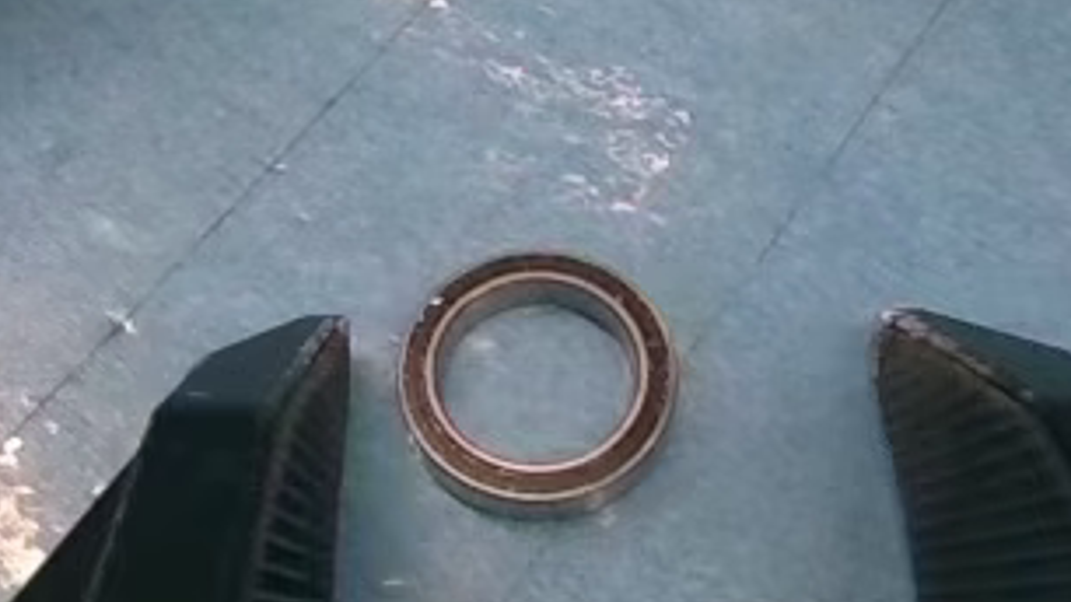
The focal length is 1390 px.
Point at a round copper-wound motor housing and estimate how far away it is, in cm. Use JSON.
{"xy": [586, 484], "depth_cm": 10.0}
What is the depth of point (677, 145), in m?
0.120
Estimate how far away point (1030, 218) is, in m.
0.115
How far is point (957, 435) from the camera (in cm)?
9.2
